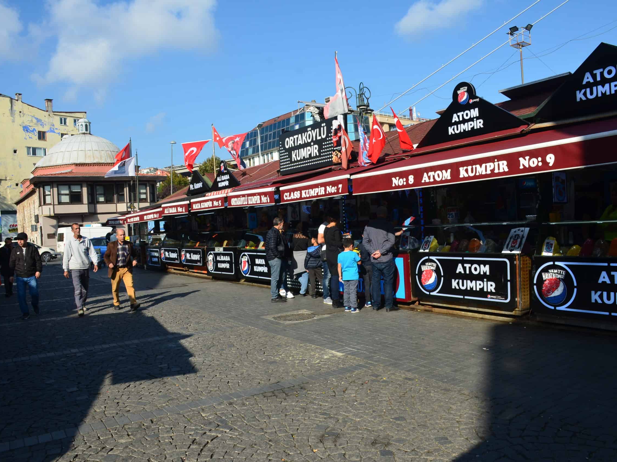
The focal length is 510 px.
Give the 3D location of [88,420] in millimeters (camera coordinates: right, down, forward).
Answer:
(-2076, 1792, 4864)

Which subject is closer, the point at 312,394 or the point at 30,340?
the point at 312,394

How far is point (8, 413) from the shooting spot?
516 cm

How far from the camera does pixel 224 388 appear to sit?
5615 mm

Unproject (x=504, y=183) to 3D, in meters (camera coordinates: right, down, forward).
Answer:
(4.53, -1.10, 11.86)

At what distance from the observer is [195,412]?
16.2ft

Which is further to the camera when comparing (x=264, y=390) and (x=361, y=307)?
(x=361, y=307)

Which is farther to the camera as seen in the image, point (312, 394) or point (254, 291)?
point (254, 291)

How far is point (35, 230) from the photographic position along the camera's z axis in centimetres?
5819

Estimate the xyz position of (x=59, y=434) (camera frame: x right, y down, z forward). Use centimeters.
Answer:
(-219, 180, 454)

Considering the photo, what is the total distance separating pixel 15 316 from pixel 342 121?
8798 mm

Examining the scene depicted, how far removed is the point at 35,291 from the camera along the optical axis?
11208mm

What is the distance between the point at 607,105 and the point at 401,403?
553 centimetres

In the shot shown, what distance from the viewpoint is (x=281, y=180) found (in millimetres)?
14630

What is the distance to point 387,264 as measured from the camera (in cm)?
955

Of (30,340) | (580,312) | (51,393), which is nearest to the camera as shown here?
(51,393)

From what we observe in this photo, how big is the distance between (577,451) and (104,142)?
64563 mm

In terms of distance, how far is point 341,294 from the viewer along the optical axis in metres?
11.4

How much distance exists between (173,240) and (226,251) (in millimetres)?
6313

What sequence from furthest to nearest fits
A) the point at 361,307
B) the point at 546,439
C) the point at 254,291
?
the point at 254,291
the point at 361,307
the point at 546,439

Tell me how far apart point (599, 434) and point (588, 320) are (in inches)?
140

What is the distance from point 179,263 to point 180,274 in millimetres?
589

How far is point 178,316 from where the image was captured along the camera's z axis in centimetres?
1040
